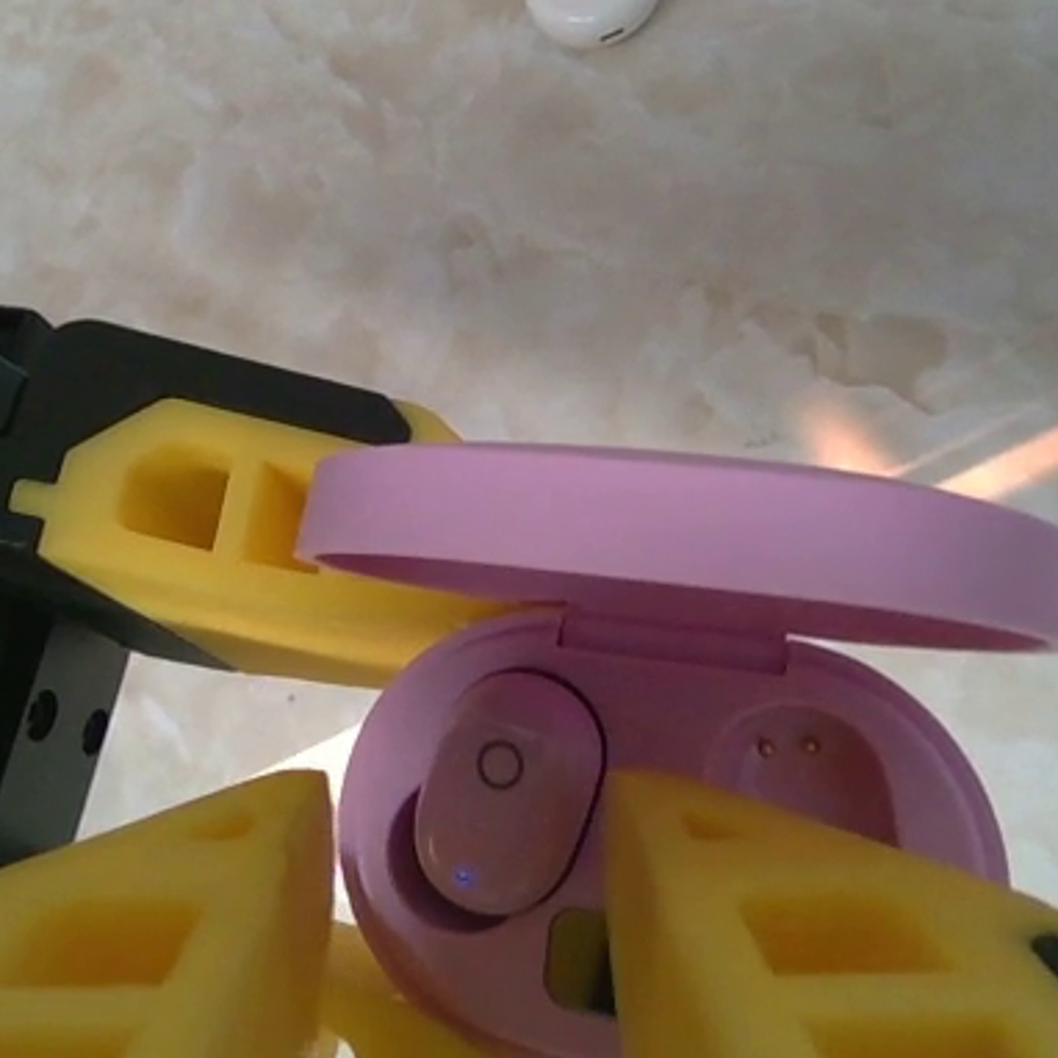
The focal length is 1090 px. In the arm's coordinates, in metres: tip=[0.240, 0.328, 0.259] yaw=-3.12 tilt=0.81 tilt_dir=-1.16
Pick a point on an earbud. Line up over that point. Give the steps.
Earbud: at (508, 793)
Going straight down, the gripper lands at: (488, 818)
Offset right in the picture: about 0.002 m
Offset up in the picture: about 0.003 m
Picture right, in the arm's axes = (cos(yaw), sin(yaw)) = (cos(-3.12), sin(-3.12)) = (-1.000, -0.022)
Picture up, in the arm's axes = (-sin(yaw), cos(yaw)) = (0.022, -1.000)
Move = offset right * picture right + offset up * picture up = 0.002 * (-1.000, -0.022) + 0.003 * (0.022, -1.000) = (-0.002, -0.003) m
Target = tip + move = (0.240, 0.328) + (-0.002, -0.003) = (0.238, 0.325) m
Distance to move = sqrt((-0.002)^2 + (-0.003)^2) = 0.004 m
Lined up already (within 0.02 m)? 0.004 < 0.02, so yes
